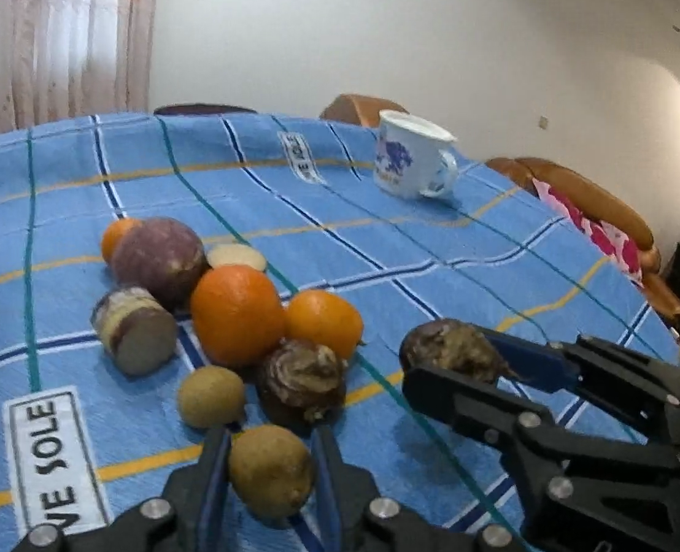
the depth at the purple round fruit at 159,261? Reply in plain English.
I'd say 166 mm.

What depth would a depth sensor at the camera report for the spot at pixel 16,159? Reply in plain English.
It's 273 mm away.

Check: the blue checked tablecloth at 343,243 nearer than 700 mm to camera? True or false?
true

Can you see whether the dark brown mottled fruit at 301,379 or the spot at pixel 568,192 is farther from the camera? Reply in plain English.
My answer is the spot at pixel 568,192.

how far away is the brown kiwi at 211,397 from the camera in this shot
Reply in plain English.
Estimated at 128 mm.

